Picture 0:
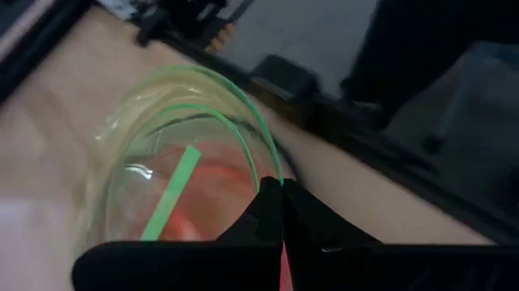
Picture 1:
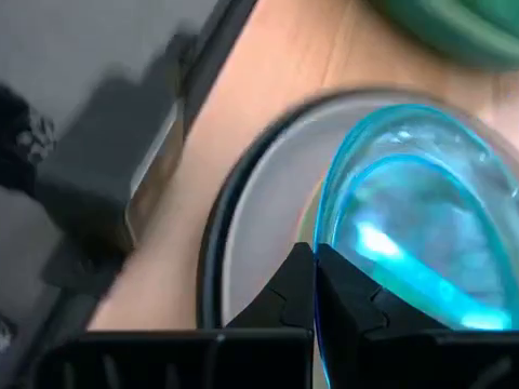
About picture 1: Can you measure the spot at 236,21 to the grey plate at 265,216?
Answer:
The actual distance between the spot at 236,21 and the grey plate at 265,216 is close to 0.122 meters.
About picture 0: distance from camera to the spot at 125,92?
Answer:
Looking through the camera, the spot at 125,92 is about 0.315 meters away.
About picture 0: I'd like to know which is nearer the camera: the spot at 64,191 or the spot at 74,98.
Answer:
Looking at the spot at 64,191 and the spot at 74,98, what sits nearer the lens is the spot at 64,191.
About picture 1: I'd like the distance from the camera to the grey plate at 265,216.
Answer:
The grey plate at 265,216 lies at roughly 0.159 meters from the camera.
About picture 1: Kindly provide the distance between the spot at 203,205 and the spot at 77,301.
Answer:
From the spot at 203,205 to the spot at 77,301 it is 0.059 meters.
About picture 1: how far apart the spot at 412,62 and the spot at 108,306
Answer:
Between the spot at 412,62 and the spot at 108,306, the distance is 0.246 meters.
